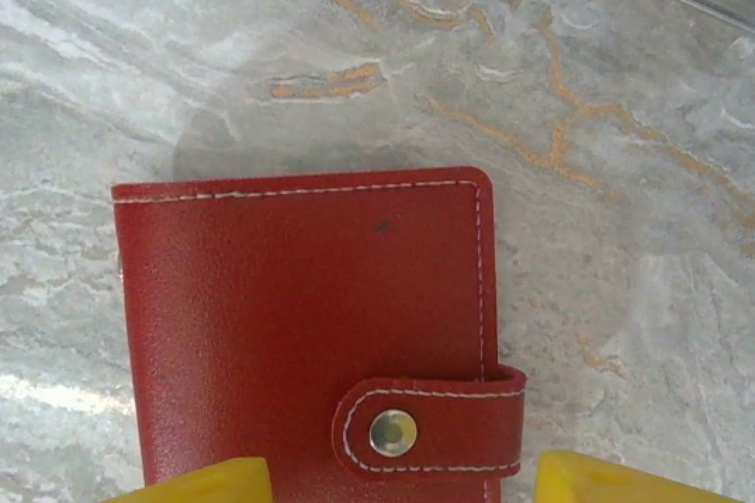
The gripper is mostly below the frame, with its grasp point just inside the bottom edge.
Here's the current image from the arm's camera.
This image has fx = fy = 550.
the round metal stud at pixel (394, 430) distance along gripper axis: 1.7 cm
